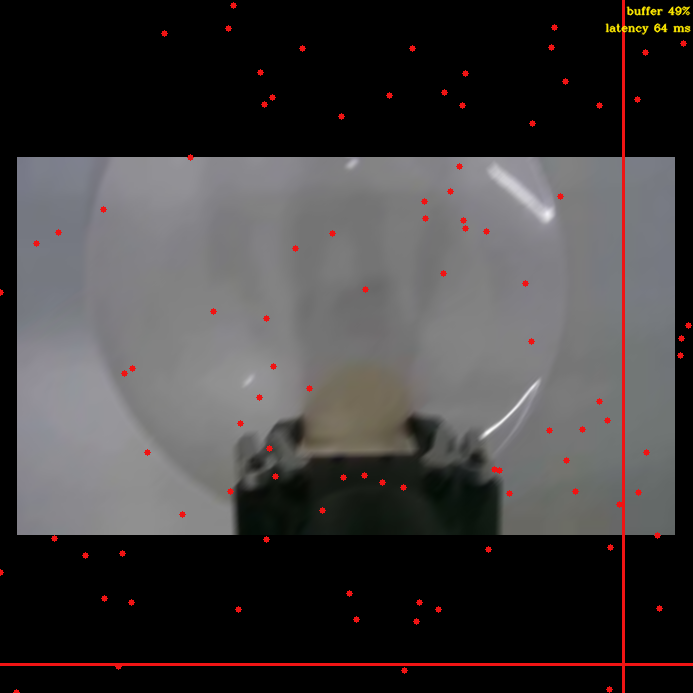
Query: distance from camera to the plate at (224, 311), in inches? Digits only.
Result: 9.0
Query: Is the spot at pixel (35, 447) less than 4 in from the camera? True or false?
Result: false
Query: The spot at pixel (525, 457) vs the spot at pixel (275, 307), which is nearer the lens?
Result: spot at pixel (275, 307)
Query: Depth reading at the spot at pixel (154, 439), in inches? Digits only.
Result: 8.5
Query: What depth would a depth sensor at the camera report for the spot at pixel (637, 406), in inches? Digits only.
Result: 11.4
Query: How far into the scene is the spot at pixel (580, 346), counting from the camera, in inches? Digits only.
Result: 10.9
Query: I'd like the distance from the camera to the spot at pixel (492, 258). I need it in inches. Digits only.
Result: 9.7
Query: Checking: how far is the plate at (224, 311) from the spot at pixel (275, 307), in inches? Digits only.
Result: 1.3
